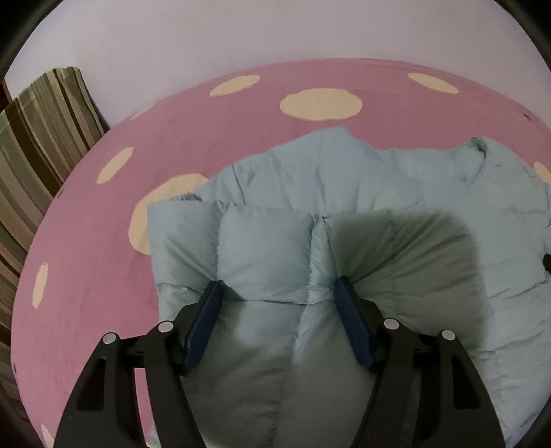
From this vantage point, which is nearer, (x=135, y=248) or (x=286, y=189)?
(x=286, y=189)

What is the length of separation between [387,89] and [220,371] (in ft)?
1.22

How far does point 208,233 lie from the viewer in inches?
4.84

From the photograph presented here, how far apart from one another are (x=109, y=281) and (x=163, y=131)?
279 mm

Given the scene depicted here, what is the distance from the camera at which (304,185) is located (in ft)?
0.44

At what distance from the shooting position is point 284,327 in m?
0.10

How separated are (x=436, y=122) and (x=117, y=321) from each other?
0.39 meters

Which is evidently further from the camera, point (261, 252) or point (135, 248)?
point (135, 248)

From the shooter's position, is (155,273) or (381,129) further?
(381,129)

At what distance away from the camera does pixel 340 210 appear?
4.81 inches

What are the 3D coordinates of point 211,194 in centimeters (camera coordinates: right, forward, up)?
(-4.7, 14.0, 2.5)

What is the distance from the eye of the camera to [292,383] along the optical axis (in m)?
0.09

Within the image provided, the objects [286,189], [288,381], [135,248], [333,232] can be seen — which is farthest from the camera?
[135,248]

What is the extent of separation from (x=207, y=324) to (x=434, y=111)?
329mm

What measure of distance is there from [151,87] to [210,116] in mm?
485

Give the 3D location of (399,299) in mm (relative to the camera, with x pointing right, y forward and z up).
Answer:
(65, 97, -37)

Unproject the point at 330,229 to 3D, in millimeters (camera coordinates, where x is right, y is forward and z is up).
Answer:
(28, 114, 1)

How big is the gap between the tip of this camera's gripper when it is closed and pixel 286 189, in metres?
0.06

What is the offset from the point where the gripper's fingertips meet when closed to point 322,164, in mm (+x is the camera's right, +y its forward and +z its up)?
(30, 10, 81)

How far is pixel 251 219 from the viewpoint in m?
0.12

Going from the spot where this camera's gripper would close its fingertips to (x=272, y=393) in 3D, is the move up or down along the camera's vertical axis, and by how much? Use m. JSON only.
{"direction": "down", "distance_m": 0.047}

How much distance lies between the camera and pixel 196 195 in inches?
5.57

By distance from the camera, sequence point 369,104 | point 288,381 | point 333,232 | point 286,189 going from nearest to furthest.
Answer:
1. point 288,381
2. point 333,232
3. point 286,189
4. point 369,104

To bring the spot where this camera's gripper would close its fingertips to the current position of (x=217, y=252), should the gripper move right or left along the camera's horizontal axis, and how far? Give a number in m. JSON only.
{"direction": "left", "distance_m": 0.037}

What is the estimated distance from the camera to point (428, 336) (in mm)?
64

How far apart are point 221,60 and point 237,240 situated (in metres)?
0.58

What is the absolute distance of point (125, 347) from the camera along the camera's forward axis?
5.9cm
